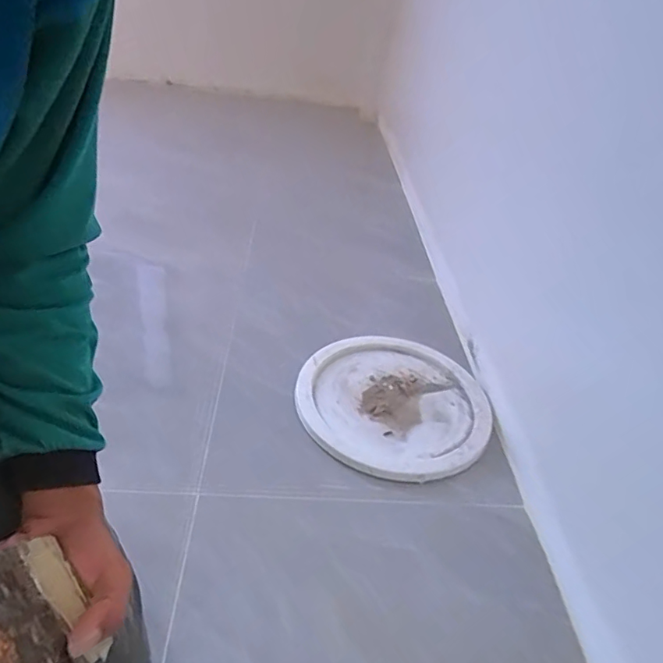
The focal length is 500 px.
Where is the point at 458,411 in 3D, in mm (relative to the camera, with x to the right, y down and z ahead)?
(194, 123, 763)

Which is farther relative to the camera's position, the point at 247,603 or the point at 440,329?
the point at 440,329

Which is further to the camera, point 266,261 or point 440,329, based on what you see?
point 266,261

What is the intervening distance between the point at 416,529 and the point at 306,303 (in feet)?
1.699

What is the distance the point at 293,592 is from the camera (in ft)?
1.723

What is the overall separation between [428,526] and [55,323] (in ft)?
1.523

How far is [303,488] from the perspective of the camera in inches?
24.62

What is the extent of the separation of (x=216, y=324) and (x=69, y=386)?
1.821 ft

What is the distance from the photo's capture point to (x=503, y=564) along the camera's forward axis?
564 mm

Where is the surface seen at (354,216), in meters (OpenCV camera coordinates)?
(0.062, -0.309, 1.336)

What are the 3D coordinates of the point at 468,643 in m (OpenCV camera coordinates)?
(0.138, 0.314, 0.501)

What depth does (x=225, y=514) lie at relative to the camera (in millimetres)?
588

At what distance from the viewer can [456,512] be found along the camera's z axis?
62.0 centimetres

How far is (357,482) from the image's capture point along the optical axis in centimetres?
64.3

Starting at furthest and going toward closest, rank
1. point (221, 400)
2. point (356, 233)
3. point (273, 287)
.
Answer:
point (356, 233)
point (273, 287)
point (221, 400)

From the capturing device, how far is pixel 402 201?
1.400 m

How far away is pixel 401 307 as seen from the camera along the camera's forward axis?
3.296 feet

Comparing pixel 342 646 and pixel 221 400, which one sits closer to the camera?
pixel 342 646

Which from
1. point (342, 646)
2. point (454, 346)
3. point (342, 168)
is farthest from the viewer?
point (342, 168)

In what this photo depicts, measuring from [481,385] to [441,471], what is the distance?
207mm

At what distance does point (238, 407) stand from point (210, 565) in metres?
0.235

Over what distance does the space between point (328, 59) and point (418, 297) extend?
720mm

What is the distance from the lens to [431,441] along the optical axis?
0.706m
